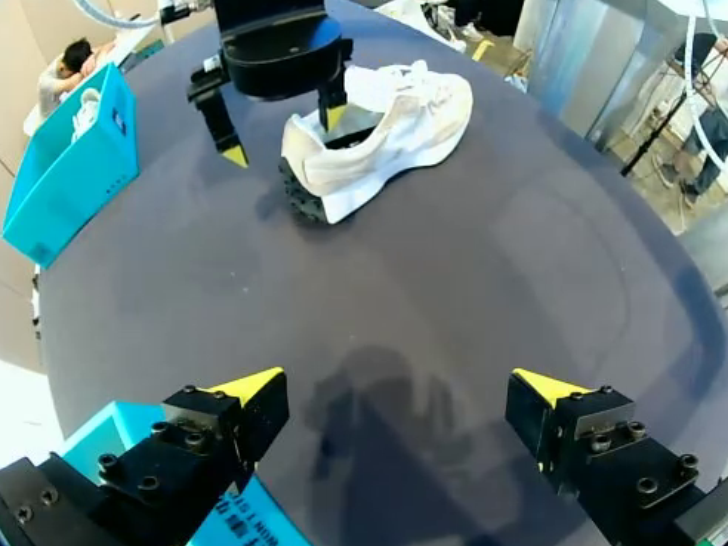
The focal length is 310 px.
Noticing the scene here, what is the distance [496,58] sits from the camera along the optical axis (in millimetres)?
1733

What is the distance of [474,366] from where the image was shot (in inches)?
11.07

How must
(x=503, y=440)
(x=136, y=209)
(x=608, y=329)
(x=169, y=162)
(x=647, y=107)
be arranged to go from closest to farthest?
(x=503, y=440)
(x=608, y=329)
(x=136, y=209)
(x=169, y=162)
(x=647, y=107)

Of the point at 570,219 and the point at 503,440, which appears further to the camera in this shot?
the point at 570,219

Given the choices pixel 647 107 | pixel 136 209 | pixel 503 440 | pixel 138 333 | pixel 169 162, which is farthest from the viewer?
pixel 647 107

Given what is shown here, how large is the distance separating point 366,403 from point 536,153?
1.300ft

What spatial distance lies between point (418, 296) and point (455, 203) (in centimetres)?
12.5

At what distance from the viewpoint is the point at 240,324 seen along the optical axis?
12.36 inches

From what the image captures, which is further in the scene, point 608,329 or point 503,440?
point 608,329

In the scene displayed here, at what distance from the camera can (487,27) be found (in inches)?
75.71

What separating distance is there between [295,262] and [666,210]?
6.736 ft

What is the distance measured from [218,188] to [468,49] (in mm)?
2261

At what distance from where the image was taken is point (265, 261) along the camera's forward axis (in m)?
0.34

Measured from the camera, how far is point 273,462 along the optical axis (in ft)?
0.85

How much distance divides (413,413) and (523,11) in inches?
104.40

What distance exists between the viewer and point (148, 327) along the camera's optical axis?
1.043 feet

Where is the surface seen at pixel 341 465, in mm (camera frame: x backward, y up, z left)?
(-254, -180, 26)

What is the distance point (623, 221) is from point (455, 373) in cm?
33.0

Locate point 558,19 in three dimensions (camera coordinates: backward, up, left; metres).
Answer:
(-0.467, 0.628, -0.462)

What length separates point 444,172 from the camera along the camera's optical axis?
0.37 m

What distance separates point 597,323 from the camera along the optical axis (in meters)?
0.28

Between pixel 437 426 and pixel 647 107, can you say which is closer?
pixel 437 426

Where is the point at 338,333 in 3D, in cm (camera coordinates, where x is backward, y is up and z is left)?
(-30.4, -6.0, 2.6)
